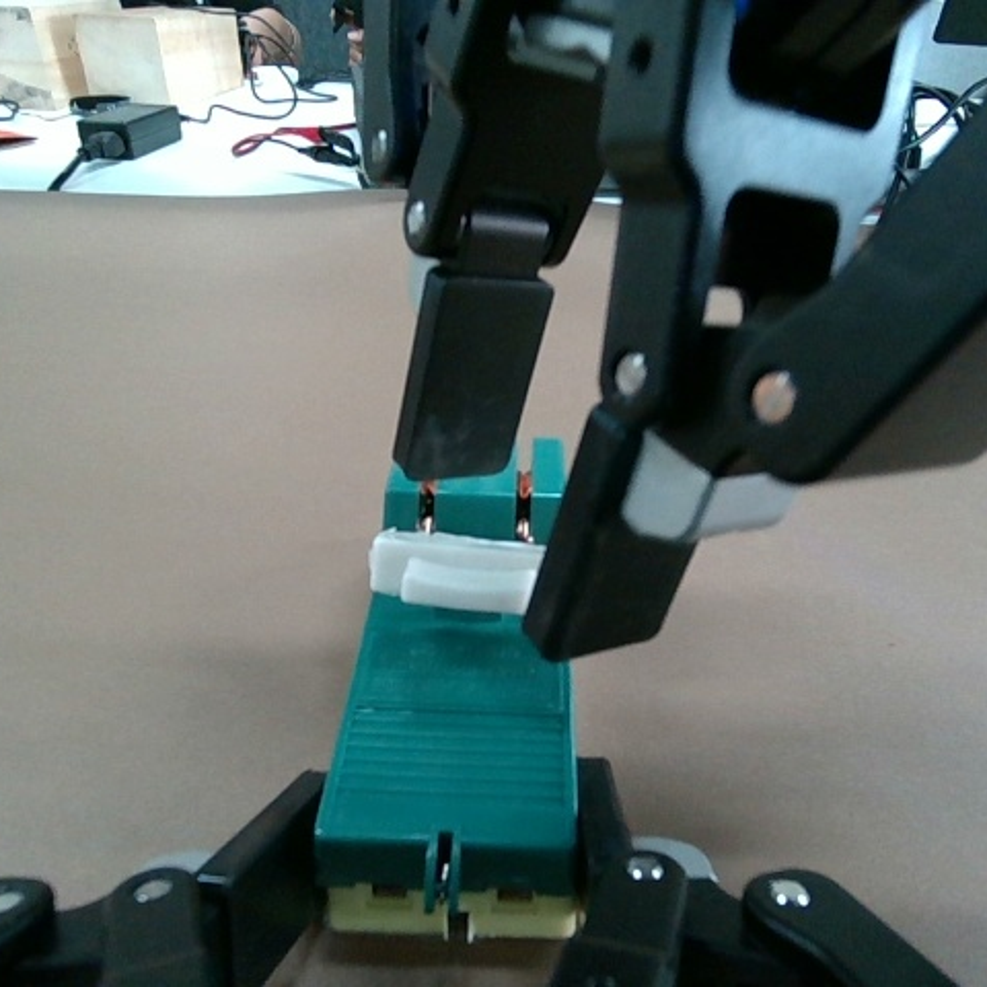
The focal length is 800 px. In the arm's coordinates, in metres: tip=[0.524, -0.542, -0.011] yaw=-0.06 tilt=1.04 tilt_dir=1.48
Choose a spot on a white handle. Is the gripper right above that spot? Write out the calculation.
White handle: pixel (447, 580)
Spot straight below the gripper: (451, 803)
Gap right in the image: about -0.002 m
Gap up in the image: about 0.009 m
Image right, in the arm's axes = (cos(yaw), sin(yaw)) = (cos(-0.06), sin(-0.06)) = (0.998, -0.060)
Image up, in the arm's axes = (-sin(yaw), cos(yaw)) = (0.060, 0.998)
Move = gap right * image right + gap up * image up = -0.002 * (0.998, -0.060) + 0.009 * (0.060, 0.998) = (-0.001, 0.009) m
New position = tip + move = (0.524, -0.542) + (-0.001, 0.009) = (0.523, -0.533) m
Length of the move = sqrt((-0.001)^2 + 0.009^2) = 0.009 m
Lined up (within 0.02 m)? 0.009 < 0.02, so yes
